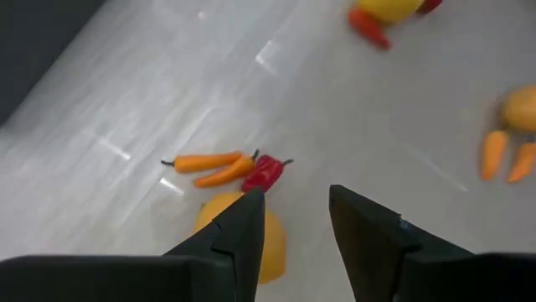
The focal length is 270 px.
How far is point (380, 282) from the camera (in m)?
0.066
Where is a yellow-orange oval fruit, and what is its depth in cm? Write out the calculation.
Pixel: (520, 105)
Edge pixels: (519, 89), (519, 129)
Span in pixels = 129 - 89 = 40 px
True span ~ 4.5 cm
Depth = focal length * true span / span in pixels = 270 * 4.5 / 40 = 30.4 cm
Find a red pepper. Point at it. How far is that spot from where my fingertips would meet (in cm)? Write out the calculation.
Where the fingertips would meet: pixel (295, 201), depth ~ 11.0 cm
Red pepper: pixel (266, 172), depth ~ 22.0 cm
Forward = object depth - fingertip depth = 22.0 - 11.0 = 11.0 cm
Right of the fingertips ~ -1.3 cm
Down from the fingertips ~ -0.4 cm
Total distance = sqrt(forward**2 + right**2 + down**2) = sqrt(11.0**2 + (-1.3)**2 + (-0.4)**2) = 11.1 cm
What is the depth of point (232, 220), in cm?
7.5
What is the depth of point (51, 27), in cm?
18.8
